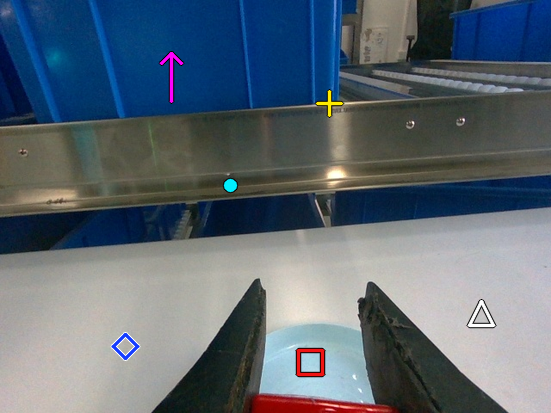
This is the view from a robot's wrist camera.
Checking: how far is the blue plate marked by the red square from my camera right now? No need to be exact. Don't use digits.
Thirty-one centimetres
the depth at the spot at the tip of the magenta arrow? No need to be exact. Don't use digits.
Thirty-four centimetres
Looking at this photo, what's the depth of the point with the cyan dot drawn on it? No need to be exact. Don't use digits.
Forty-one centimetres
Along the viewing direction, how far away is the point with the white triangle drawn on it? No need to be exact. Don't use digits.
Thirty-seven centimetres
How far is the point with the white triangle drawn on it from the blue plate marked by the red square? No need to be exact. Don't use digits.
Twenty centimetres
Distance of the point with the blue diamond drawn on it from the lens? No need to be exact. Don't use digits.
Thirty-five centimetres
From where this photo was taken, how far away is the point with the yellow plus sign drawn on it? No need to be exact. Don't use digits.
Thirty-eight centimetres
